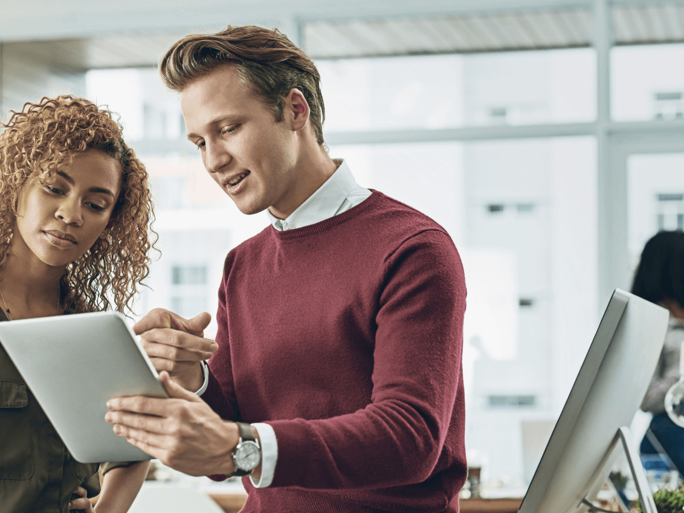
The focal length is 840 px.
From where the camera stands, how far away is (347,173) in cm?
133

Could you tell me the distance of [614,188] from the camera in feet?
13.2

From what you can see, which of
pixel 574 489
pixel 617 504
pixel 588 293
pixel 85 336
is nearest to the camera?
pixel 85 336

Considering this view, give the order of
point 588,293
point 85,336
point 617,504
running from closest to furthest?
1. point 85,336
2. point 617,504
3. point 588,293

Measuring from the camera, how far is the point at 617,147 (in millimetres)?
4038

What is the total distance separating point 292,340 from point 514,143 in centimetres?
316

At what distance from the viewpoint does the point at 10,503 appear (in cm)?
145

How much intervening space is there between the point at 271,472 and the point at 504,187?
3.37 m

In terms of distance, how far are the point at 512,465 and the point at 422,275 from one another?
10.1 ft

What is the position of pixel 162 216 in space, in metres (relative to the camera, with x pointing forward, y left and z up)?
(4.65, 0.96, 0.22)

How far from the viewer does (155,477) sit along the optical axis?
3627 mm

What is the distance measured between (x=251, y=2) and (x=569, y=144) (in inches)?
71.8

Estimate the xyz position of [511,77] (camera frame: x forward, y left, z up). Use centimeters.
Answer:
(419, -86, 91)

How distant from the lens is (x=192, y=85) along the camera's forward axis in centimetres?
126

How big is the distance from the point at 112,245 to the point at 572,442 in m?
0.98

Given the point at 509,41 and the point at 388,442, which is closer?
the point at 388,442

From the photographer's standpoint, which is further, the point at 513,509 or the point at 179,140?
the point at 179,140

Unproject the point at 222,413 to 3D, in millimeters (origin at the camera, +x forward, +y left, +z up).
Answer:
(1352, 187, -249)

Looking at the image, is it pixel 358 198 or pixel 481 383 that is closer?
pixel 358 198

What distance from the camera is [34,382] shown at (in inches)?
41.7

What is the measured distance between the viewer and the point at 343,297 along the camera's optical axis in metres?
1.17

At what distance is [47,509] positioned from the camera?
1498 mm

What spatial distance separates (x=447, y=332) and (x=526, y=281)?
3.11 meters
